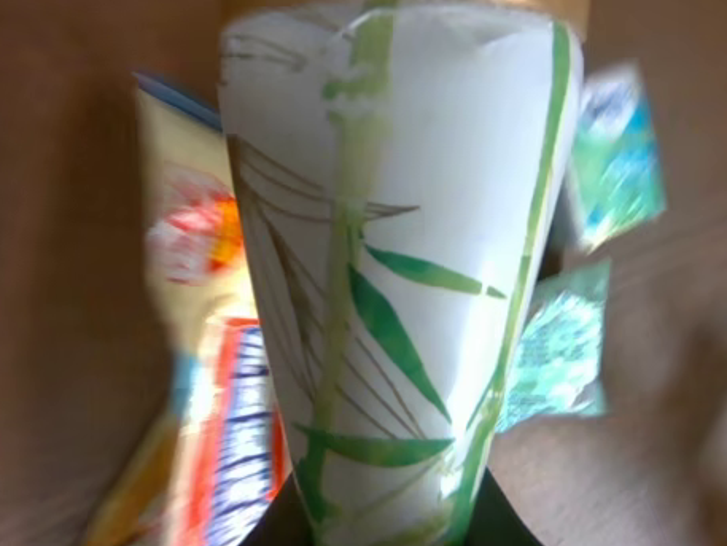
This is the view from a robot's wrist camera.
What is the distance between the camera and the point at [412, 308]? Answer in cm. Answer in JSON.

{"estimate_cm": 6.0}

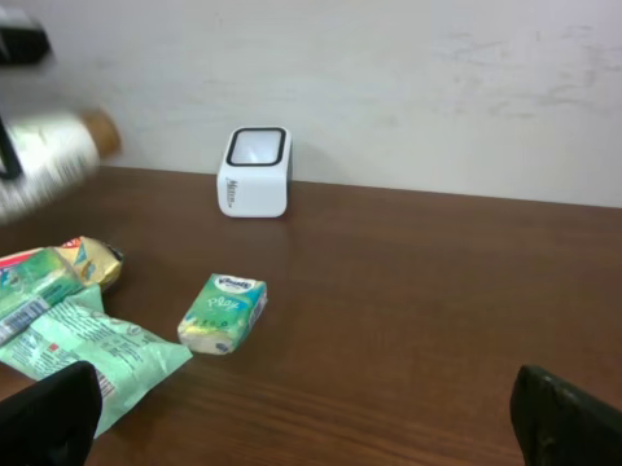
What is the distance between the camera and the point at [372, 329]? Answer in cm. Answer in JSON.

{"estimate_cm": 36.3}

